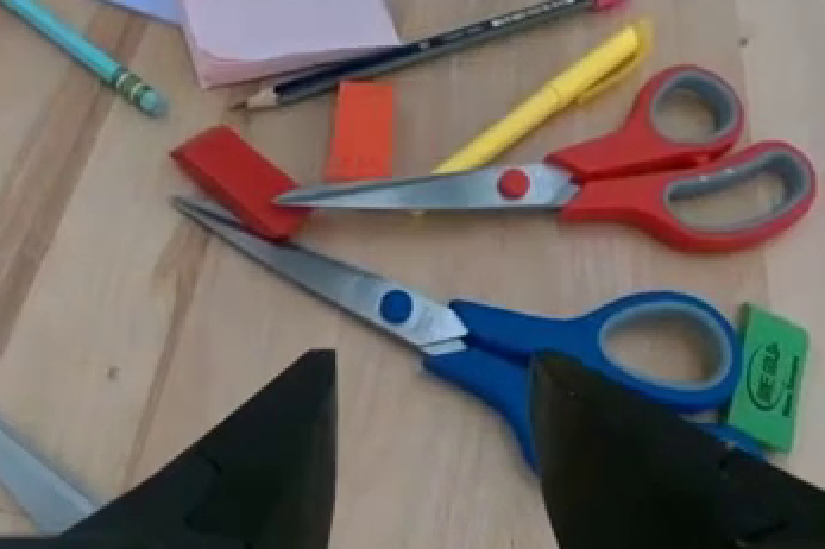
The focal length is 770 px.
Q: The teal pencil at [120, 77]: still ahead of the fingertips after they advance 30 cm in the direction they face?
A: no
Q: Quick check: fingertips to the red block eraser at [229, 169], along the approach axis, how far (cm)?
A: 14.6 cm
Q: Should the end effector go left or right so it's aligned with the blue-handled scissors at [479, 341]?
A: right
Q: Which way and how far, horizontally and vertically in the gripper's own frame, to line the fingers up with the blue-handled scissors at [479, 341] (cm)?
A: right by 2.5 cm, then down by 5.2 cm
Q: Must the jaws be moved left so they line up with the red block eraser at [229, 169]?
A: yes
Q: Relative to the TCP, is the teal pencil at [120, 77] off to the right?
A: no
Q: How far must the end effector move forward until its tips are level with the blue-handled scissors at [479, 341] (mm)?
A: 111 mm
